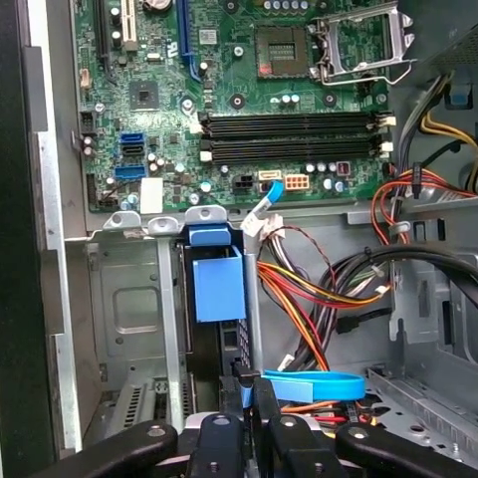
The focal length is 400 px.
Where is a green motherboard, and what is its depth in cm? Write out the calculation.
Pixel: (202, 100)
Edge pixels: (79, 106), (387, 101)
Apparent span = √((387 - 79)² + (106 - 101)²) = 308 px
Actual span ≈ 24.5 cm
Depth = focal length · actual span / apparent span = 400 · 24.5 / 308 = 31.8 cm
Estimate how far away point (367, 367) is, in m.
0.339
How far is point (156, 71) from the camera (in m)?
0.304
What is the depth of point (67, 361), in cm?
15.3
